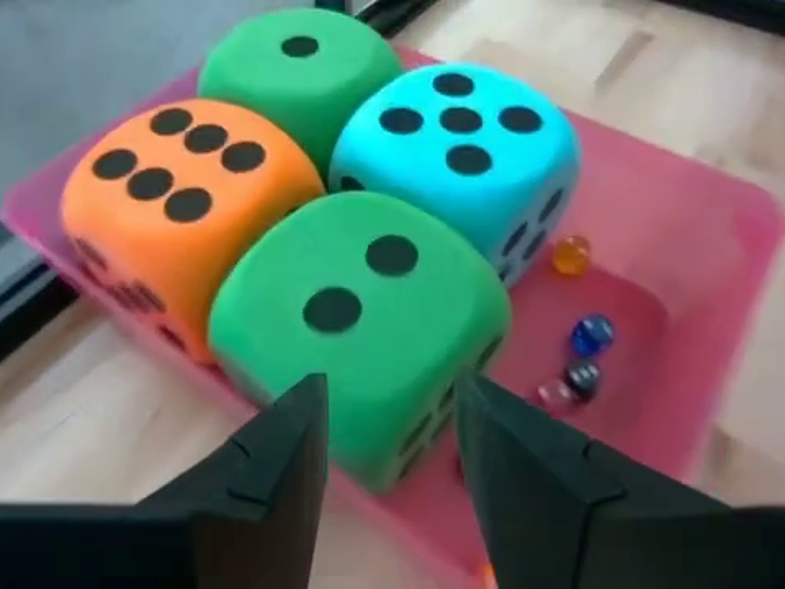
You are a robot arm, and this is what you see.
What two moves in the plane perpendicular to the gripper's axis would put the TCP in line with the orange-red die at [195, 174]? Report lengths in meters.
0.06 meters to the left and 0.03 meters up

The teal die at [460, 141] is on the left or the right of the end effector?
Right

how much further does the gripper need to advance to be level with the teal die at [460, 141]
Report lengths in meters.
~0.11 meters

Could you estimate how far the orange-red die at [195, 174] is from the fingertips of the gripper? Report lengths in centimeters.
~12 centimeters

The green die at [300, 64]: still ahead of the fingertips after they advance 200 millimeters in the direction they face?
No

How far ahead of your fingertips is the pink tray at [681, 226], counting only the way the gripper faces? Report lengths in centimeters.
~13 centimeters

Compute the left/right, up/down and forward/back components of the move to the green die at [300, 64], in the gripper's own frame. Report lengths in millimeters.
31 millimeters to the left, 73 millimeters up and 153 millimeters forward

